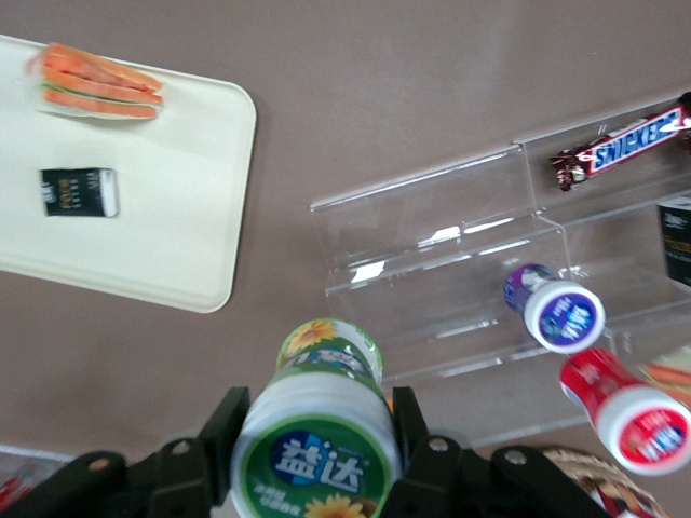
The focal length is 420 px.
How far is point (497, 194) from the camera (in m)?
0.466
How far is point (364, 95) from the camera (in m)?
0.452
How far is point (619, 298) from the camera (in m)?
0.480
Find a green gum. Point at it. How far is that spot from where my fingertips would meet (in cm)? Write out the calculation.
Where the fingertips would meet: pixel (324, 402), depth: about 15.5 cm
Green gum: pixel (317, 442), depth: about 12.1 cm
Forward = object depth - fingertip depth = 12.1 - 15.5 = -3.4 cm
Right of the fingertips: about 0.0 cm
Down from the fingertips: about 0.0 cm
Total distance = sqrt(forward^2 + right^2 + down^2) = sqrt((-3.4)^2 + 0.0^2 + 0.0^2) = 3.4 cm
